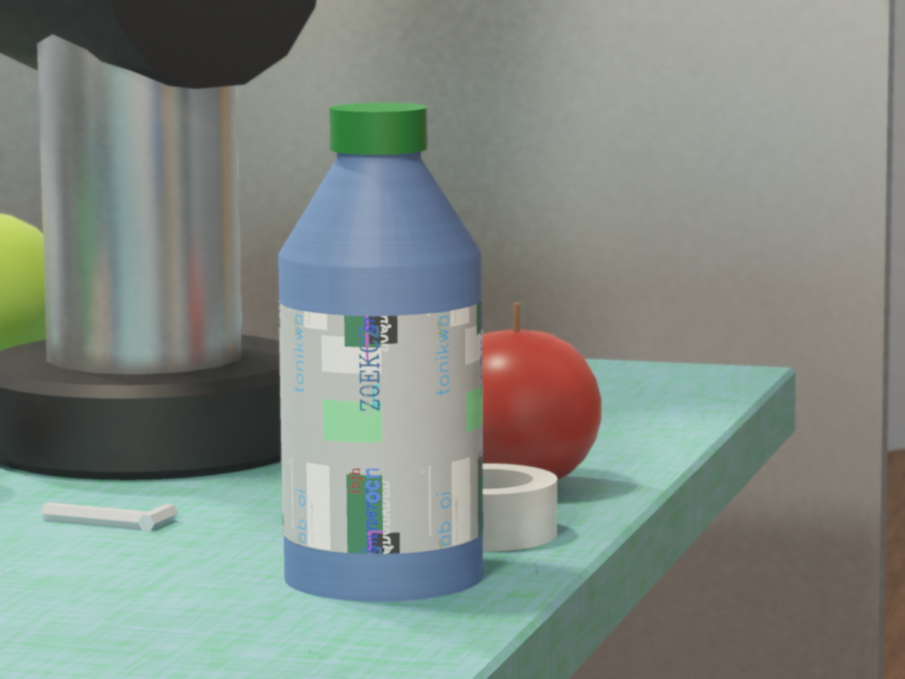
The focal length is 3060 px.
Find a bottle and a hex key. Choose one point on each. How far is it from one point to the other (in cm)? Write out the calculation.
Bottle: at (381, 373), depth ≈ 92.2 cm
Hex key: at (110, 516), depth ≈ 103.4 cm
Difference in the image plane ≈ 10.6 cm
Depth difference = 103.4 - 92.2 = 11.2 cm
Straight-line distance = √(difference in the image plane² + depth difference²) = √(10.6² + 11.2²) = 15.4 cm
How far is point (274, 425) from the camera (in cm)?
112.6
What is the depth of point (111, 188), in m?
1.114
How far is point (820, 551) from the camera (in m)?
1.533
